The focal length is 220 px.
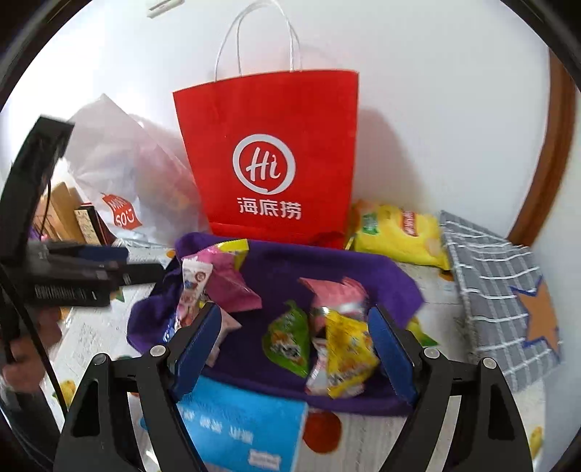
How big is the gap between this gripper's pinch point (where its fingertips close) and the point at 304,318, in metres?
0.111

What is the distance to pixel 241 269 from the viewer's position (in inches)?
13.17

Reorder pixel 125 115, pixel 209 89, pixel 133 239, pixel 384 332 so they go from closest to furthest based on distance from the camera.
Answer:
pixel 384 332, pixel 209 89, pixel 125 115, pixel 133 239

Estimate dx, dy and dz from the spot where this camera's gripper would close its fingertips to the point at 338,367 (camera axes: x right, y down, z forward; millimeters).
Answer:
(39, 76, 54)

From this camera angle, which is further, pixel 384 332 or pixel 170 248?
pixel 170 248

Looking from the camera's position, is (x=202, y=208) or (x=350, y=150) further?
(x=202, y=208)

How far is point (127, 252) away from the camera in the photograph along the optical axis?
7.37 inches

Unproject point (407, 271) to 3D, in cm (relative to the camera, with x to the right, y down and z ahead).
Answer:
(18.1, 3.9, 32.6)

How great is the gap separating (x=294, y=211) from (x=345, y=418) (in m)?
0.266

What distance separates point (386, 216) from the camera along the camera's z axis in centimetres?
34.7

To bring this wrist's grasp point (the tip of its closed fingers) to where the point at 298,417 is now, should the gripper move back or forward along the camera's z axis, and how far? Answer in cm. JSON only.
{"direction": "forward", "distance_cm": 1.9}

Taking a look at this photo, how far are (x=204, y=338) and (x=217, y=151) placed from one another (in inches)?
9.70

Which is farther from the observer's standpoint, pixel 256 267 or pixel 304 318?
pixel 256 267

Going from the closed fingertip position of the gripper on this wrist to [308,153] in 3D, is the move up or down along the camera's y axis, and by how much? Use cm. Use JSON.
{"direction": "up", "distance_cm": 14.4}

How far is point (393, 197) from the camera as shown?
39.1cm

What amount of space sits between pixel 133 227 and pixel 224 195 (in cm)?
19.8

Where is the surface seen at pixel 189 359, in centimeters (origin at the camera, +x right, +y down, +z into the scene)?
(-4.0, 4.3, 7.1)

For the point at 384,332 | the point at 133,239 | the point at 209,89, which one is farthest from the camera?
the point at 133,239

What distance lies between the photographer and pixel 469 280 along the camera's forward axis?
0.246 metres

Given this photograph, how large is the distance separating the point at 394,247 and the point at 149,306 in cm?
37.3

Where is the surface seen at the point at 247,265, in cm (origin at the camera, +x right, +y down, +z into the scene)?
(-7.4, 2.9, 34.0)

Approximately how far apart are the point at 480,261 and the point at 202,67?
23.94 inches

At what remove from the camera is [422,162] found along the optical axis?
1.100ft

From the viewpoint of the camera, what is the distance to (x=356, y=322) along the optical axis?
18.3 centimetres

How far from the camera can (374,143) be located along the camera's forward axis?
33.5cm

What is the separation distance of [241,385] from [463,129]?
50.0 cm

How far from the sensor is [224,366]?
0.750 feet
